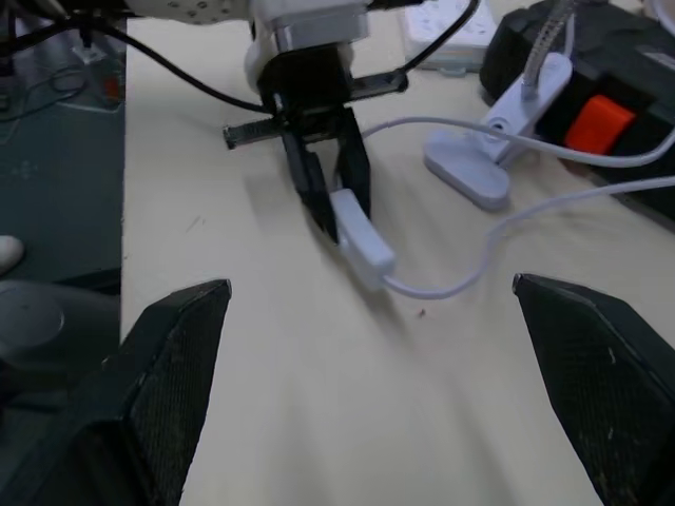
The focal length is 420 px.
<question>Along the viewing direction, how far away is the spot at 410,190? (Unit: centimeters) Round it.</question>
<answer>About 30 centimeters.</answer>
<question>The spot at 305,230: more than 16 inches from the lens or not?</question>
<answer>No.</answer>
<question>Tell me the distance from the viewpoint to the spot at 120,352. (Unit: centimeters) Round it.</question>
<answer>About 6 centimeters.</answer>
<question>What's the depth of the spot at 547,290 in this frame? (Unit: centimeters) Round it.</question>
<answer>About 9 centimeters.</answer>
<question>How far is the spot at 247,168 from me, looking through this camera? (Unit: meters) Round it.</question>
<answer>About 0.30 meters.</answer>
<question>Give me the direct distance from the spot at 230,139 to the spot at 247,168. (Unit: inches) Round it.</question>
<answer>About 3 inches.</answer>
